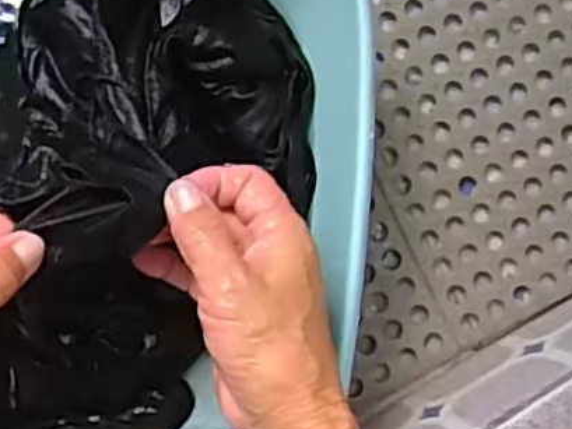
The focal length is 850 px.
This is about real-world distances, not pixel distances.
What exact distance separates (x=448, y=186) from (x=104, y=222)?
0.270 meters

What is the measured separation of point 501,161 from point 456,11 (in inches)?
4.11

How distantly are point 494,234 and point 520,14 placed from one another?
150 millimetres

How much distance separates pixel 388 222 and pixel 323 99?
0.120 metres

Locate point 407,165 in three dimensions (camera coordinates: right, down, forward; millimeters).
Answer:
(79, -32, 565)

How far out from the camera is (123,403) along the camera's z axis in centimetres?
45.7

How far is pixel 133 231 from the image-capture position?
0.382 m

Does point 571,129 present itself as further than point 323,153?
Yes

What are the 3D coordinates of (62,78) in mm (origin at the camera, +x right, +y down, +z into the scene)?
(-120, -73, 445)

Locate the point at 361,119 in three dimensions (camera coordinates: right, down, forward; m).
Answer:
(0.038, -0.049, 0.436)

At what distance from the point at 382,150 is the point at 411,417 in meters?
0.169

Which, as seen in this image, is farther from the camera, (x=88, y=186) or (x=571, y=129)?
(x=571, y=129)

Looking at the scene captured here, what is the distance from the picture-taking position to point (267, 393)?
35.1 cm

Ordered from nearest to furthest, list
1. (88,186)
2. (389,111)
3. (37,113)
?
1. (88,186)
2. (37,113)
3. (389,111)

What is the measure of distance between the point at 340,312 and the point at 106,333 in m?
0.128

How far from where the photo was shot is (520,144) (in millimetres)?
582

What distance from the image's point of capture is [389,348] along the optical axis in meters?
0.559

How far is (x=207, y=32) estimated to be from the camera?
44.1 cm

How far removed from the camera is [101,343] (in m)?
0.455

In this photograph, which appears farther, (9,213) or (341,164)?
(341,164)

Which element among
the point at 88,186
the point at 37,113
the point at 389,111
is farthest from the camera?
the point at 389,111

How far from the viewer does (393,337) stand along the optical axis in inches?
22.04

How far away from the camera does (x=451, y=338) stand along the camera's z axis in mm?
568
